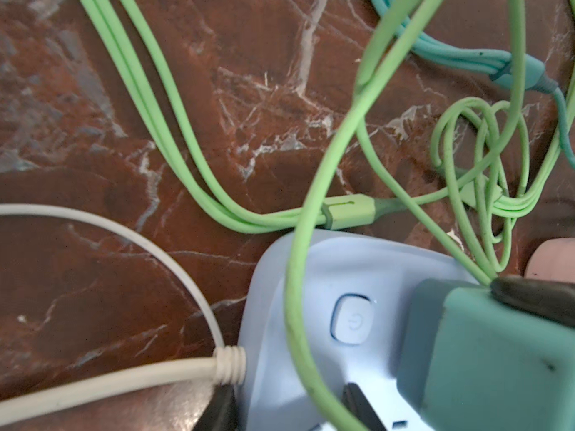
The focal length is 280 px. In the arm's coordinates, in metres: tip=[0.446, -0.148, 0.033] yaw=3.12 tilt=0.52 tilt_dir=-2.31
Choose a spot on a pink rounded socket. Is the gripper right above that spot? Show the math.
Pink rounded socket: pixel (566, 259)
Going straight down, the gripper lands at: (286, 402)
Offset right in the picture ≈ 0.177 m
Offset up in the picture ≈ 0.035 m
Picture right, in the arm's axes = (cos(yaw), sin(yaw)) = (cos(3.12), sin(3.12)) = (-1.000, 0.022)
Picture up, in the arm's axes = (-sin(yaw), cos(yaw)) = (-0.022, -1.000)
Move = offset right · picture right + offset up · picture up = 0.177 · (-1.000, 0.022) + 0.035 · (-0.022, -1.000) = (-0.178, -0.031) m
Target = tip + move = (0.446, -0.148) + (-0.178, -0.031) = (0.268, -0.179) m
Distance to move = √((-0.178)² + (-0.031)²) = 0.181 m
Lined up (within 0.02 m)? 0.181 ≥ 0.02, so no
